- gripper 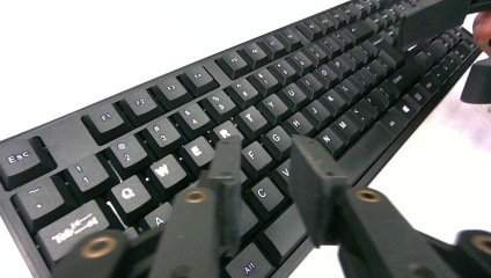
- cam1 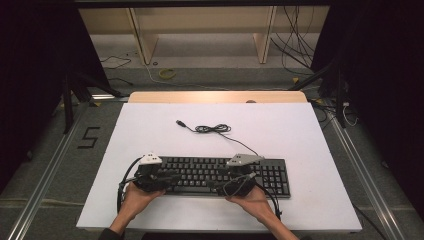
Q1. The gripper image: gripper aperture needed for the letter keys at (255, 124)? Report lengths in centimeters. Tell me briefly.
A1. Something like 1.6 cm.

